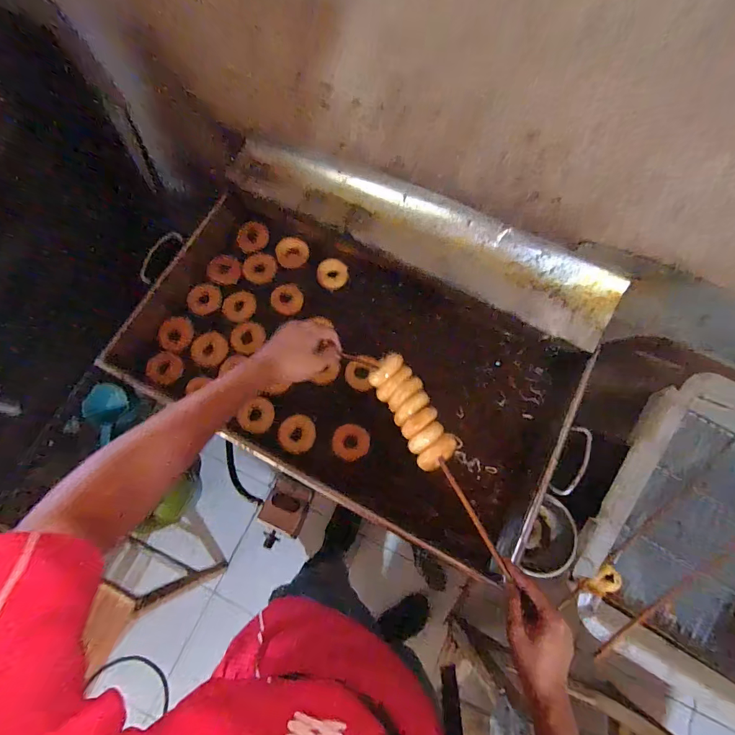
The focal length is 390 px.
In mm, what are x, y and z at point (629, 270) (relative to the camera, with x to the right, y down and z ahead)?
(464, -173, 685)

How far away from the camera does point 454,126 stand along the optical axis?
0.597m

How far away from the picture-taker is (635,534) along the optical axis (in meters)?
0.727

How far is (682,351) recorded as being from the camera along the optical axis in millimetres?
762

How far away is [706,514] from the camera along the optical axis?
726 mm

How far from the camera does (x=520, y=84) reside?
49.7cm

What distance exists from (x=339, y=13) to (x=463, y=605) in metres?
1.517

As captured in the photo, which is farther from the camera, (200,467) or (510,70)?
(200,467)

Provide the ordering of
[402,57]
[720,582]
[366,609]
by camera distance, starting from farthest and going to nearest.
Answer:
[366,609] > [720,582] > [402,57]

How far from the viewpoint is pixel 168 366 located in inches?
32.57

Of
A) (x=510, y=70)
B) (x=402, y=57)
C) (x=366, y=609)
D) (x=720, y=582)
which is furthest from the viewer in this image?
(x=366, y=609)

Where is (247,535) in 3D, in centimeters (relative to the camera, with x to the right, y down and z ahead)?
(-44.8, 62.9, 145.1)

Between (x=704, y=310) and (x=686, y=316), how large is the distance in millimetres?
31

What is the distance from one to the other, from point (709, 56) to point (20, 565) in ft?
2.433

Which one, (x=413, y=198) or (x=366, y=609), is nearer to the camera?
(x=413, y=198)

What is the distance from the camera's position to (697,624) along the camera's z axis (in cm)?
67.8

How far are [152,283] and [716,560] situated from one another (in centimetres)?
118.6

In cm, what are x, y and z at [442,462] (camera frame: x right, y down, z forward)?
(12.5, 15.8, 64.4)

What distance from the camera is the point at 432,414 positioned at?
64.5 centimetres

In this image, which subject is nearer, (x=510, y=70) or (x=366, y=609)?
(x=510, y=70)

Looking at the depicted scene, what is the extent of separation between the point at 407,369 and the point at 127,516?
0.440m

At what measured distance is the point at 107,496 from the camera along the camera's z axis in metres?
0.402

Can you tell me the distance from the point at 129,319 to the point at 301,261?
1.199 feet
